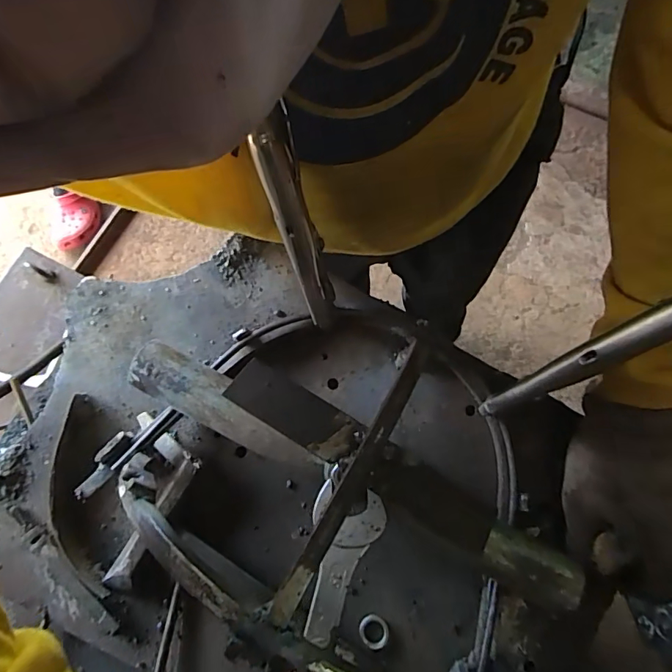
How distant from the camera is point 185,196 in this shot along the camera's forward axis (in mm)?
270

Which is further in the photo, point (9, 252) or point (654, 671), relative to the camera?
point (9, 252)

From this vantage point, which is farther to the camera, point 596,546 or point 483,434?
point 483,434

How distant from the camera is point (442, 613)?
0.31 meters

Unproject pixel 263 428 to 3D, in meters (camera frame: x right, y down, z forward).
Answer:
(-0.043, 0.054, 0.279)

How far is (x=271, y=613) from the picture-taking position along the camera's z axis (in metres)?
0.20

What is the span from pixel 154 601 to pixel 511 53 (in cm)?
37.3

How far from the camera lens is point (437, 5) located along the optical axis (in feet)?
0.62

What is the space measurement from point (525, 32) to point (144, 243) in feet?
4.07

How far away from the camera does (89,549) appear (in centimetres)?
32.1

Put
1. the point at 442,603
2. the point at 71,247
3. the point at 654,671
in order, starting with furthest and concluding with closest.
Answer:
1. the point at 71,247
2. the point at 654,671
3. the point at 442,603

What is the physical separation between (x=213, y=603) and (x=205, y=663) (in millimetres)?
150

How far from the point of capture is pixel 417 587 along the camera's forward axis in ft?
1.02

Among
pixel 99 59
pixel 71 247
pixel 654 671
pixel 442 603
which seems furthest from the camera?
pixel 71 247

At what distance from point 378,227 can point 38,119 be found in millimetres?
209

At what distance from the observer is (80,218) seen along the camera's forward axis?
4.215 ft

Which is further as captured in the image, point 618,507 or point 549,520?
point 549,520

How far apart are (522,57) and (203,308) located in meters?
0.25

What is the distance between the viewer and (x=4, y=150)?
0.493 feet

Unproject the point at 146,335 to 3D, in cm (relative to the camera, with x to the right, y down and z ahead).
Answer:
(-13.9, 0.0, 35.1)

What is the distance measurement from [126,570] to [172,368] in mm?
133

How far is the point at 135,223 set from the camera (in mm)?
1308

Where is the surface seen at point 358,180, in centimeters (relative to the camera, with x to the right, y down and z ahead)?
(1.2, -8.7, 26.7)
